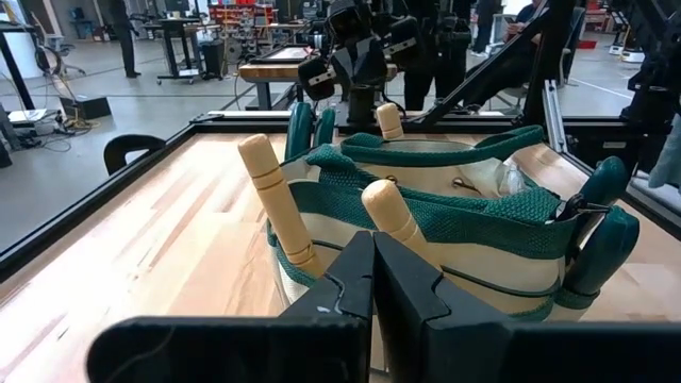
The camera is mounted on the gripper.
(1) Depth reading at the bag at x=458, y=250?
1. 17.4 cm
2. 36.1 cm
Solution: 1
(2) By how much, and which way, is the bag at x=458, y=250 off to the side of the gripper?
1. right by 4.8 cm
2. left by 4.8 cm
Solution: 1
